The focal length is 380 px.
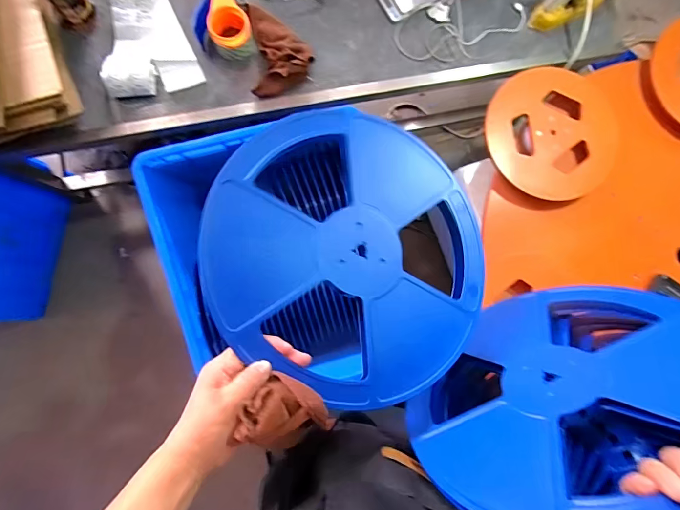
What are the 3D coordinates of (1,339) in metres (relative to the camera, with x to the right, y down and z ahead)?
(-1.111, 0.277, 1.247)

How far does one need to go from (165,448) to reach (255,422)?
80mm

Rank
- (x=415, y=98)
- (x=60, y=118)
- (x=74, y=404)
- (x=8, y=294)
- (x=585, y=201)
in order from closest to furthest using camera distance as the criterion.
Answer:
(x=60, y=118) → (x=585, y=201) → (x=8, y=294) → (x=415, y=98) → (x=74, y=404)

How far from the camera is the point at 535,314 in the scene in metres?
0.501

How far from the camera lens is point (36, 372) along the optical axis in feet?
4.390

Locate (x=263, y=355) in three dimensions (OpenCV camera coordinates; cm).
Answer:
(-7.5, 9.8, 37.1)

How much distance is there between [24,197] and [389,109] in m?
1.093

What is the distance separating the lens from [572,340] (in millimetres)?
497

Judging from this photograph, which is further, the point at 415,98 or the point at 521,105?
the point at 415,98

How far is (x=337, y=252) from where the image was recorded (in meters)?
0.404

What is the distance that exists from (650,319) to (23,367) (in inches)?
67.78

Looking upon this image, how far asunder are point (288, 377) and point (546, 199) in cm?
65.4

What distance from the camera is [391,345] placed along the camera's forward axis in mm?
440

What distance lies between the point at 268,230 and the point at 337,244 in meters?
0.074

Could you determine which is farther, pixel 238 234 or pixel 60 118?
pixel 60 118

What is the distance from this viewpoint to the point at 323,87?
0.848 m

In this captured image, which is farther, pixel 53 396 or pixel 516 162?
pixel 53 396

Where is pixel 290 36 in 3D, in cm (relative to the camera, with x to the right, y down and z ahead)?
(-10.4, -46.1, 80.3)

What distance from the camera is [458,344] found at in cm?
44.3

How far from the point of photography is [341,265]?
0.404 meters

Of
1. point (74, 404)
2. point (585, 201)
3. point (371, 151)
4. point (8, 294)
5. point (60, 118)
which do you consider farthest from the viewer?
point (74, 404)

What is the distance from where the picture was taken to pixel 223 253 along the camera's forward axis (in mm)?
370

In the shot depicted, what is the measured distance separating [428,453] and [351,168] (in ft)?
1.037
